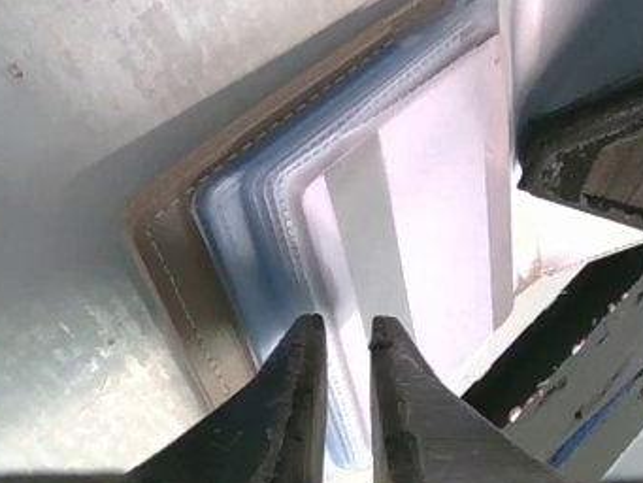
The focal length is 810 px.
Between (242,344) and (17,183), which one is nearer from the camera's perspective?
(17,183)

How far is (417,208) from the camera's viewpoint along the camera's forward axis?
15.9cm

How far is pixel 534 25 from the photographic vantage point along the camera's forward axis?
0.167 metres

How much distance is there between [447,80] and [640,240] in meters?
0.112

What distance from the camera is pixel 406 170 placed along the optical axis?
0.496 feet

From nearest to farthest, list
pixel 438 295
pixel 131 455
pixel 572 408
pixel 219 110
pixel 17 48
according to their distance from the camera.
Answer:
pixel 17 48, pixel 219 110, pixel 131 455, pixel 438 295, pixel 572 408

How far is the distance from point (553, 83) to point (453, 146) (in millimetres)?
39

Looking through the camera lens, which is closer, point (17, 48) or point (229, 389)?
point (17, 48)

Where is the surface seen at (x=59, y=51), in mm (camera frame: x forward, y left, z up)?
(109, 35, 25)

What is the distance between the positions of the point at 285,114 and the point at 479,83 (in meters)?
0.043

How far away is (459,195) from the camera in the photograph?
0.169m

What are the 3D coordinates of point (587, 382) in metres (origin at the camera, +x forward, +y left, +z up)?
(0.300, -0.100, -0.053)

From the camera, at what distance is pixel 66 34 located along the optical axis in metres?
0.109

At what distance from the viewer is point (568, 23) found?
17.5 centimetres

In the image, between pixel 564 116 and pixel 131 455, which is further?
pixel 564 116

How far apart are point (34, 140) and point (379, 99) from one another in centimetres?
5.7

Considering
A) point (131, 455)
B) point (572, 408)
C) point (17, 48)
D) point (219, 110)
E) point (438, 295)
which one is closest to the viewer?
point (17, 48)

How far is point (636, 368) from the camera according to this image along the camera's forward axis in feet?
1.068

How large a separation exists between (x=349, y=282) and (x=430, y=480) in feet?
0.260

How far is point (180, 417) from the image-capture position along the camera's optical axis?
161mm

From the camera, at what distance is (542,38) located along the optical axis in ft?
0.560

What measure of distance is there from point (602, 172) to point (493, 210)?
2.5 centimetres

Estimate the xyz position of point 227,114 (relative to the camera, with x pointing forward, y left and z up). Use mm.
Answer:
(133, 15, 21)
